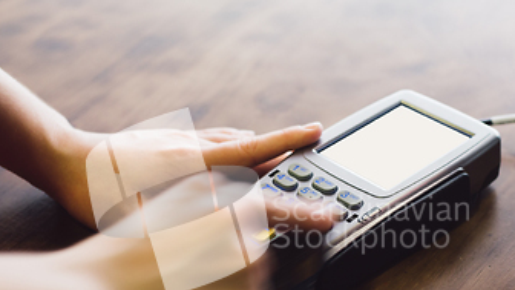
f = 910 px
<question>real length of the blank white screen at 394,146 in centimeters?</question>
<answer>around 8.1 cm</answer>
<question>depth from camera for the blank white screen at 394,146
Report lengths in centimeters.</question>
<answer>around 52.4 cm</answer>
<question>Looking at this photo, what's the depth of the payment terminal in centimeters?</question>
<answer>around 49.4 cm</answer>
